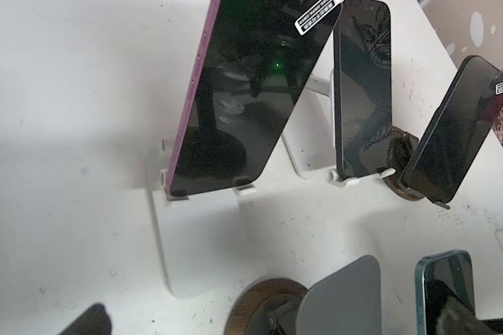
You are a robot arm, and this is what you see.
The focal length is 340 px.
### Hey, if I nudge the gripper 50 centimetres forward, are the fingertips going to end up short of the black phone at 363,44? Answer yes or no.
No.

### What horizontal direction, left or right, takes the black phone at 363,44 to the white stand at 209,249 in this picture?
Left.

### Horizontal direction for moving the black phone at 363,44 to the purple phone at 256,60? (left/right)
Left.

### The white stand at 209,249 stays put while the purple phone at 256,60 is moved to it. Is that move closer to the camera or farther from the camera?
Farther.

